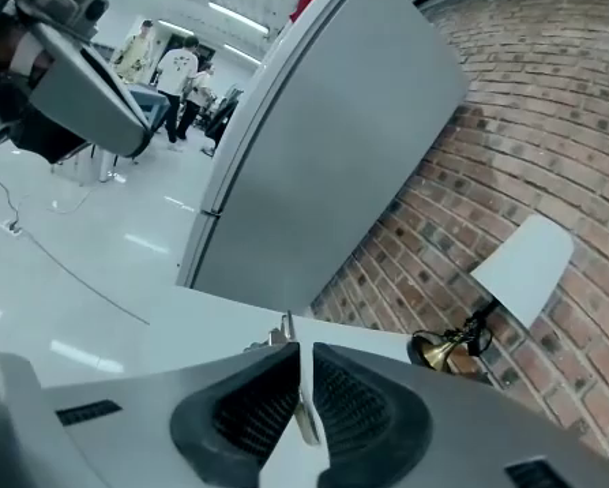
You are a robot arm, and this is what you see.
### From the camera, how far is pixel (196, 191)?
2127 mm.

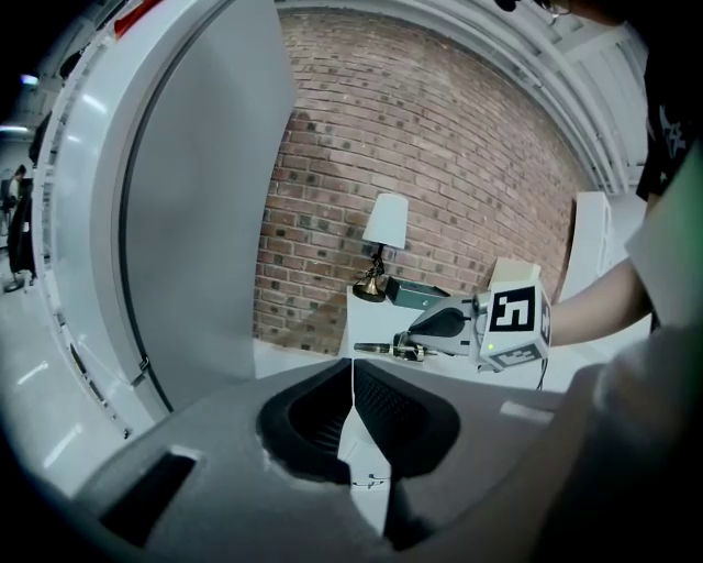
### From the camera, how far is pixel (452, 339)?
205 mm.

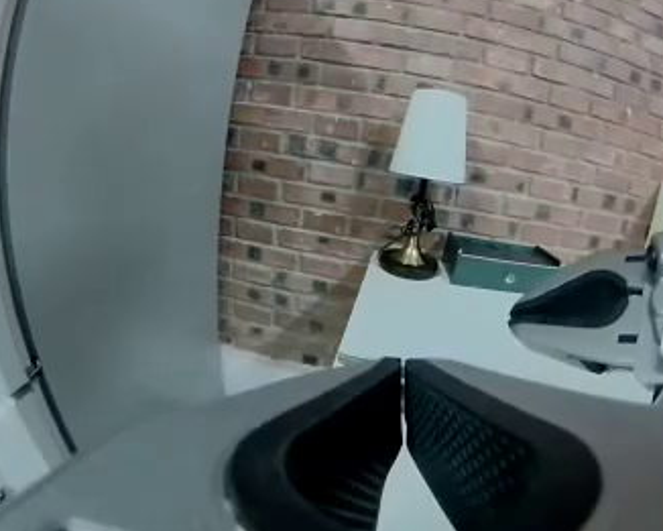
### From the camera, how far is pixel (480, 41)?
534 mm.

